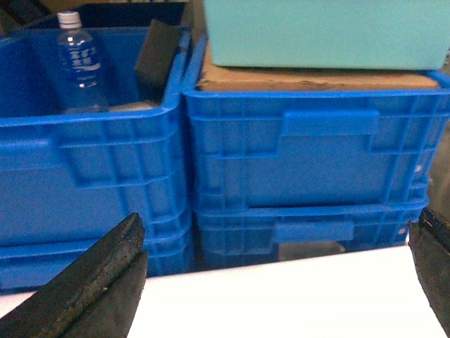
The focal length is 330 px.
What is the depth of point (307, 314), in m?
0.344
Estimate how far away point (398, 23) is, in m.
0.380
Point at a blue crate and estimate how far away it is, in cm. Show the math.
Location: (358, 148)
Edge pixels: (190, 122), (432, 157)
Apparent size = √((432 − 190)² + (157 − 122)²) = 245 px
Physical size ≈ 29.9 cm
Distance from the camera = focal length × physical size / apparent size = 330 × 29.9 / 245 = 40.3 cm
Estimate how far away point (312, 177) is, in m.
0.395
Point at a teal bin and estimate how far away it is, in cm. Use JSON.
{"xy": [295, 21], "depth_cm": 38.0}
